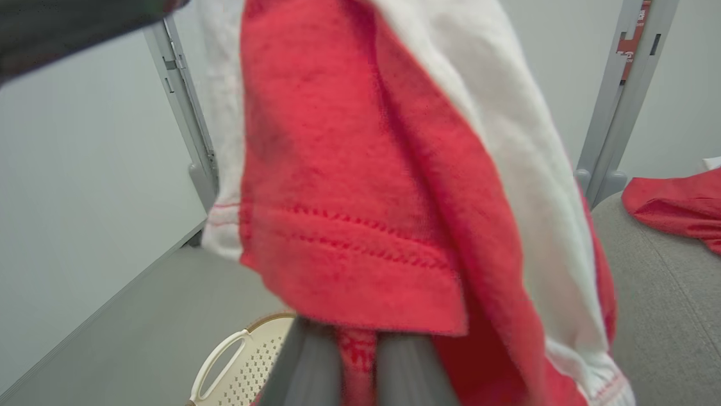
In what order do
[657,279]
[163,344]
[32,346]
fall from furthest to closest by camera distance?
[163,344], [32,346], [657,279]

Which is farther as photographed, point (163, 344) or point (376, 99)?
point (163, 344)

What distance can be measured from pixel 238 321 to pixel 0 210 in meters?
0.461

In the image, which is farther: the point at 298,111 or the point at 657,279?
the point at 657,279

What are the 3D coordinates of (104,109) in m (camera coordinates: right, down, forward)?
(-0.510, -0.187, 0.590)

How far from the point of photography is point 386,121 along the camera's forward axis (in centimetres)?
7.2

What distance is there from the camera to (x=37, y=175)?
497 millimetres

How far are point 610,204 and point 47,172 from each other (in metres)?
0.899

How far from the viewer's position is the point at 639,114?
593mm

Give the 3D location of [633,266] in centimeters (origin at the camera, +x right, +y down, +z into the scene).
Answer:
(29.4, 6.9, 34.2)

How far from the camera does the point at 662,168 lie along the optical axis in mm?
627

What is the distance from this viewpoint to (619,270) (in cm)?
35.6

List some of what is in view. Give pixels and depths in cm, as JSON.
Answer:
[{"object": "cushion", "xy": [674, 330], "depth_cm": 26.9}]

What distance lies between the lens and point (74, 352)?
2.133 ft

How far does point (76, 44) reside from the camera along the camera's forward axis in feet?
0.301

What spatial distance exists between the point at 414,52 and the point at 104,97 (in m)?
0.754

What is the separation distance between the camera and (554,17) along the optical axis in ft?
1.827

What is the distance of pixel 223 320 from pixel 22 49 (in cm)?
71.4
